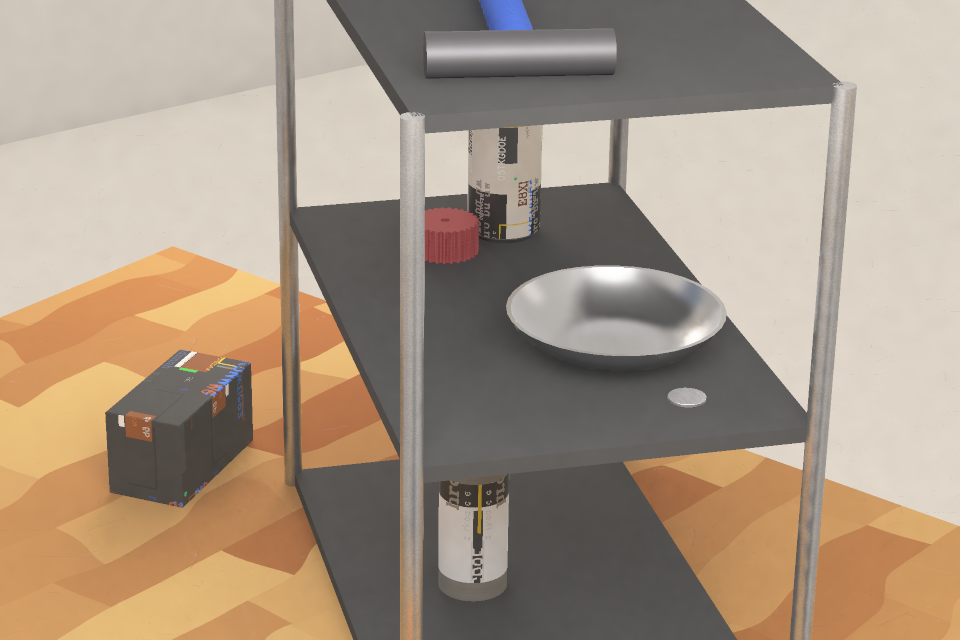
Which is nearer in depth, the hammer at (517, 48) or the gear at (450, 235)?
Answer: The hammer is closest.
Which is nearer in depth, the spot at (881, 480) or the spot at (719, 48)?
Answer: The spot at (719, 48) is closest.
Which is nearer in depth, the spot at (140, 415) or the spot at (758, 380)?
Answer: The spot at (758, 380) is closest.
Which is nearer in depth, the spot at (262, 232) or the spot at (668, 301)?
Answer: The spot at (668, 301) is closest.
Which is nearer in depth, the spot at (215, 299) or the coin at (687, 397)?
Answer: The coin at (687, 397) is closest.
